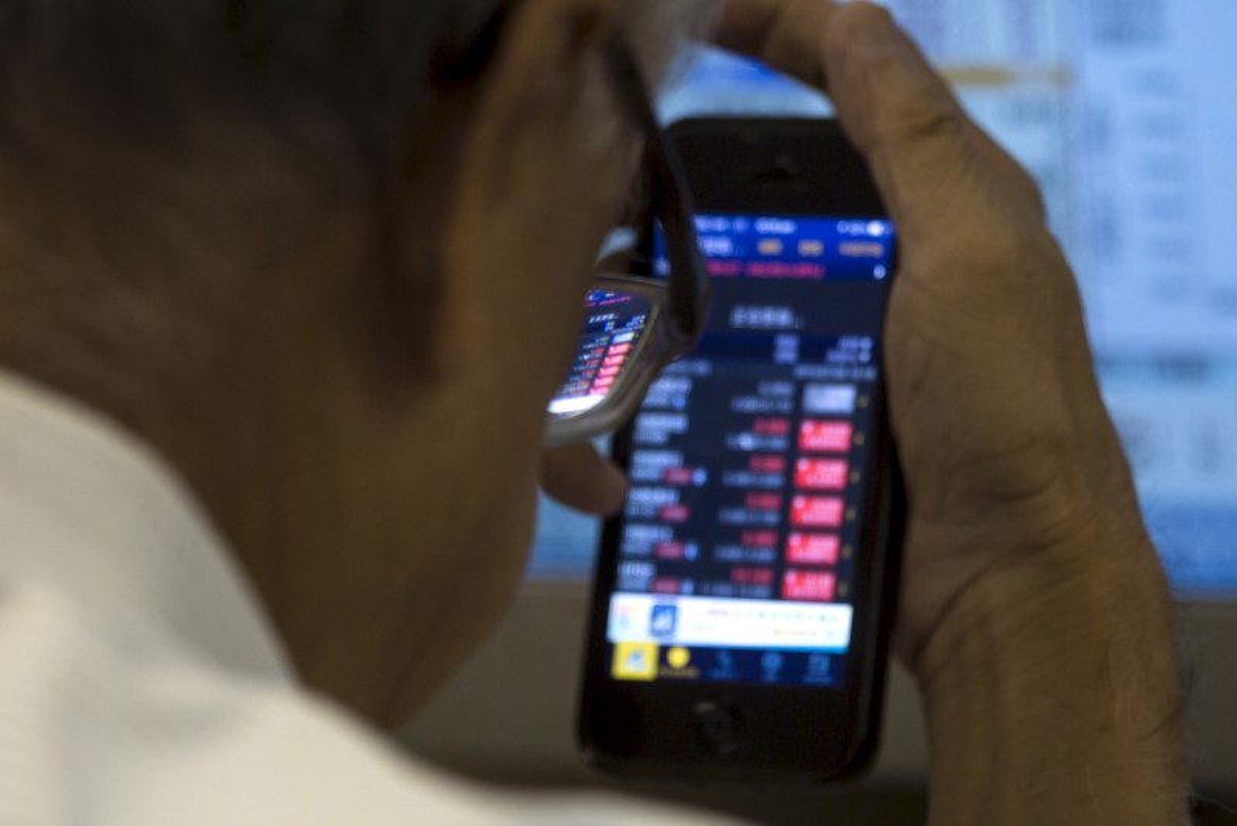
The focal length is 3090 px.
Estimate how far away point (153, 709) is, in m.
0.341
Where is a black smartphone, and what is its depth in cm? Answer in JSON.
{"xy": [759, 486], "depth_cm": 58.4}
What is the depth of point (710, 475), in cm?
58.6
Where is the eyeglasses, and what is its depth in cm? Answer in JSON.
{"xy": [628, 294], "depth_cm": 49.9}
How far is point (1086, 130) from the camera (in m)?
0.642
